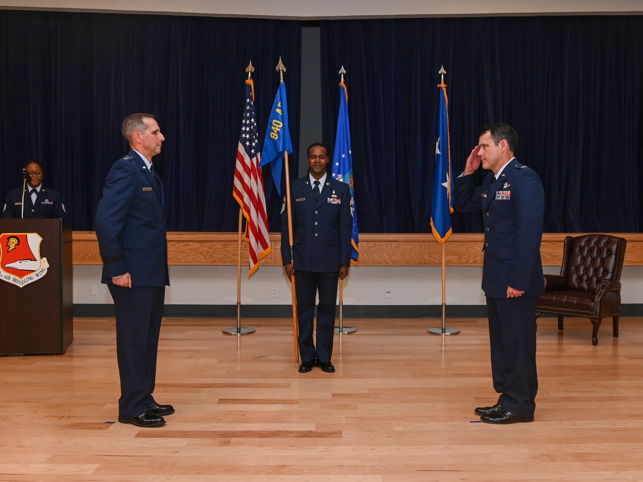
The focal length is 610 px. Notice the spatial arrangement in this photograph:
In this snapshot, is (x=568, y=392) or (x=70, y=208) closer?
(x=568, y=392)

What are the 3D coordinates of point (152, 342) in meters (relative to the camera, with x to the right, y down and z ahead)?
(-0.94, 0.56, 3.38)

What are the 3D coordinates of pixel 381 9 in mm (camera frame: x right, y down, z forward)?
(652, -2524, 6624)

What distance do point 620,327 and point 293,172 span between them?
3.81 meters

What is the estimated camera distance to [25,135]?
6.87 meters

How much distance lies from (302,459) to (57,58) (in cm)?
583

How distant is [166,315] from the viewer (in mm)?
6870

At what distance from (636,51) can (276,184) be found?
4457 mm

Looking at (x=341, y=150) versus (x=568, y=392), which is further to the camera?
(x=341, y=150)

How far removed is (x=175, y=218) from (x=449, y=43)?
12.0 ft

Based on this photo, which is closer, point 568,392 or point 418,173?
point 568,392

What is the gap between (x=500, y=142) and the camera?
3.30 metres

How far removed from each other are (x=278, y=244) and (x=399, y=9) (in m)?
2.89

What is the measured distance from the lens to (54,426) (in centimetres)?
326

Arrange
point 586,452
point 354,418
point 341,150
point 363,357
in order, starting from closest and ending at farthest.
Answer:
point 586,452 < point 354,418 < point 363,357 < point 341,150

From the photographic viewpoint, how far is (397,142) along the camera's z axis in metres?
6.90

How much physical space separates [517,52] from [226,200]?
3.68m

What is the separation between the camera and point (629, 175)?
6.85 m

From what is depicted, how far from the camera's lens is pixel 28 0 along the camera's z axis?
650cm

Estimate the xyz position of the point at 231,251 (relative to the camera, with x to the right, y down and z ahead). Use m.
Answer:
(-0.94, 0.11, 6.38)

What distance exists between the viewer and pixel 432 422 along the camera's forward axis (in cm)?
334

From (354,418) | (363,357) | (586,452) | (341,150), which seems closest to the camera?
(586,452)

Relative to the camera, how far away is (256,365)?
15.4ft
